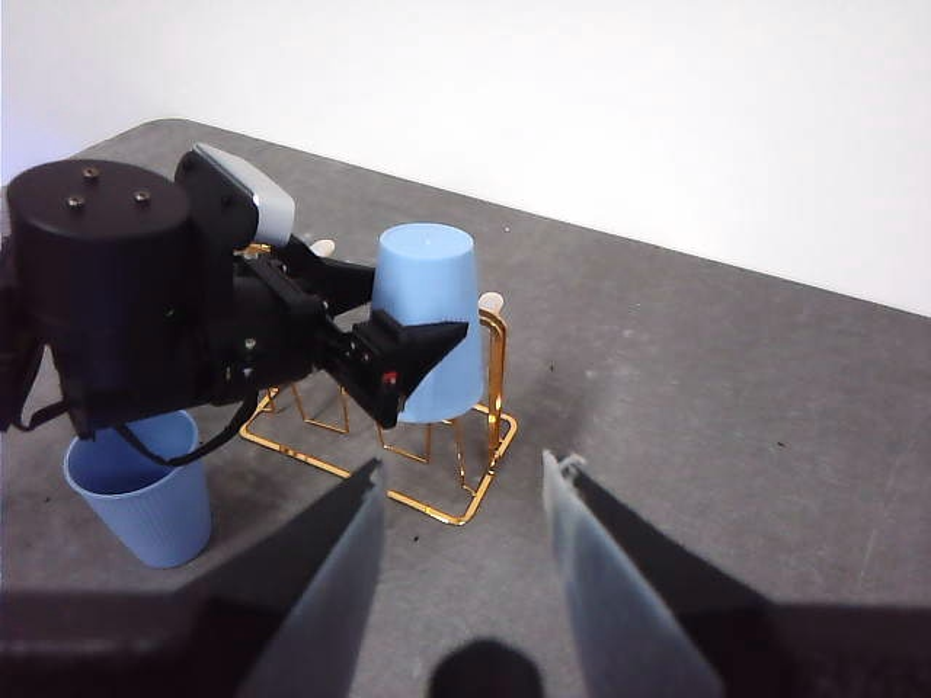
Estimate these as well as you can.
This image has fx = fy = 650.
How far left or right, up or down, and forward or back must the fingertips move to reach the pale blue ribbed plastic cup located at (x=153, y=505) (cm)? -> 21.0 centimeters to the left, then 17.9 centimeters down, then 24.8 centimeters forward.
